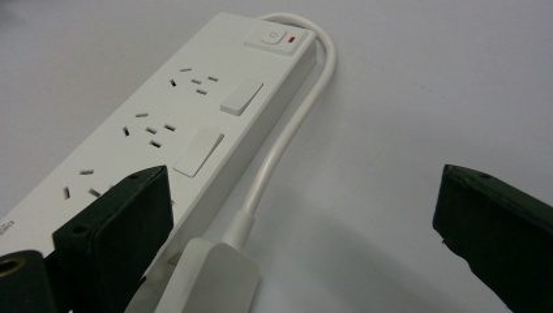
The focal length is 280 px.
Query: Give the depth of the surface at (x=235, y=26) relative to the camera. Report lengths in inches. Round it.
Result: 8 inches
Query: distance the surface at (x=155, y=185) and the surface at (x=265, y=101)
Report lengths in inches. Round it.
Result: 4 inches
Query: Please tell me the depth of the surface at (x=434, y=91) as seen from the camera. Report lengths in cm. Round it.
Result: 19 centimetres
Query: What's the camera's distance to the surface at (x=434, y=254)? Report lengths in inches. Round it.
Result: 5 inches
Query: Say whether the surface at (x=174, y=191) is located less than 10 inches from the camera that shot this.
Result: yes
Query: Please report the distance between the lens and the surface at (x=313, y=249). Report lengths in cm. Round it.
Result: 14 centimetres
